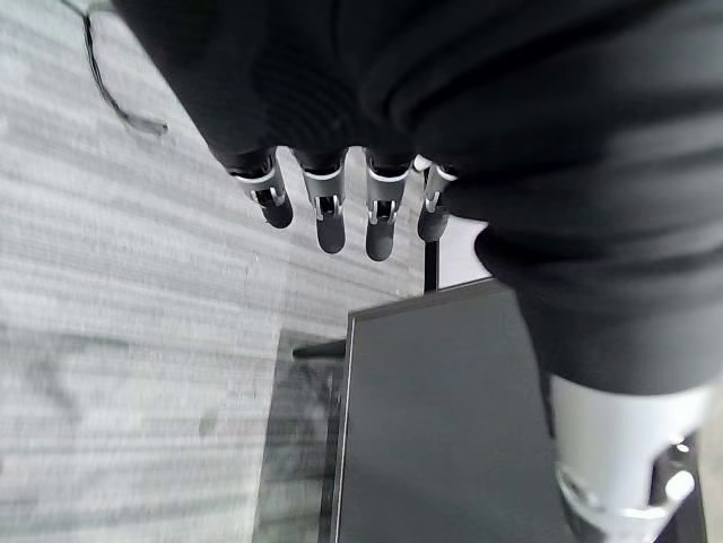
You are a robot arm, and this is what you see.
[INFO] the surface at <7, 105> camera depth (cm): 49.1
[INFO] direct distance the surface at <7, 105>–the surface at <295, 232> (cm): 47.5
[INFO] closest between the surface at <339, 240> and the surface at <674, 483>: surface at <674, 483>
